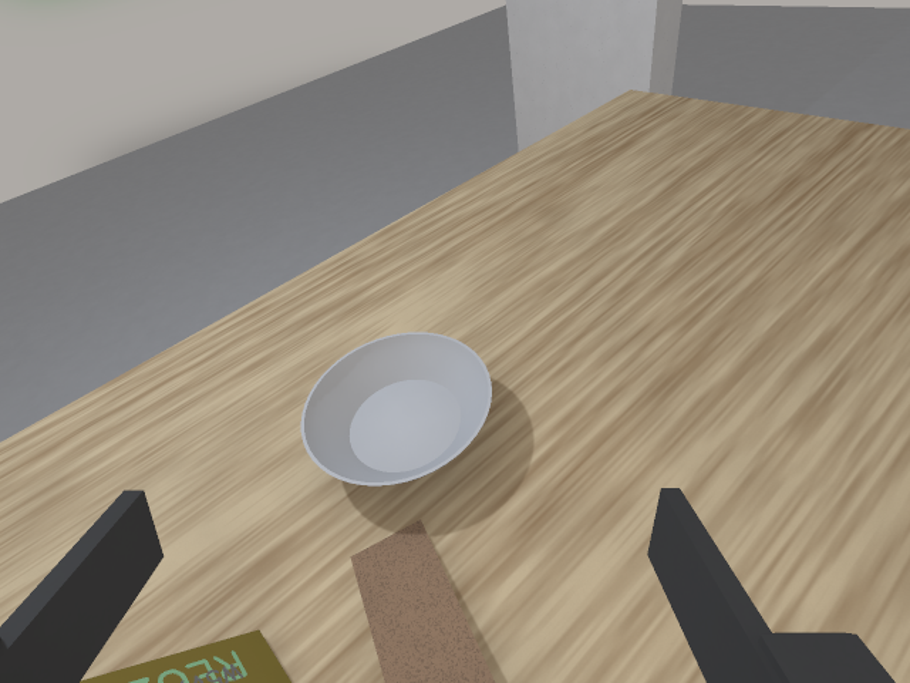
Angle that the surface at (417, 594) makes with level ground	10 degrees
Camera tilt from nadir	47 degrees
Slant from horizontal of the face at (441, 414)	0 degrees
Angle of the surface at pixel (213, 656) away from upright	38 degrees
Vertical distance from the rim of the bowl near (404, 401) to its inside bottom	2.4 centimeters
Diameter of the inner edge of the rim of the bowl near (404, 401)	11.6 centimeters
